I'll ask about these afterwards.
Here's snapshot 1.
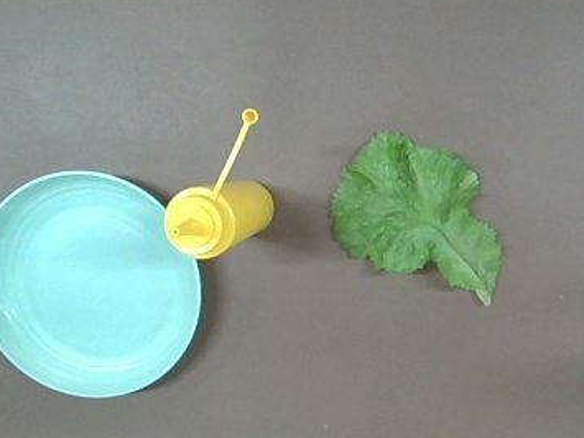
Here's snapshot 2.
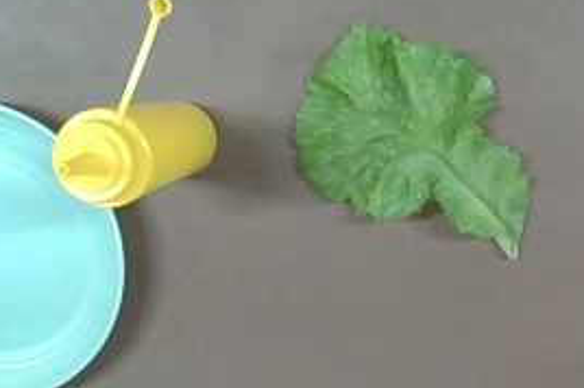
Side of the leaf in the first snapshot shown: right.
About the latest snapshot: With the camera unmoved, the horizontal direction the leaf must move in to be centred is left.
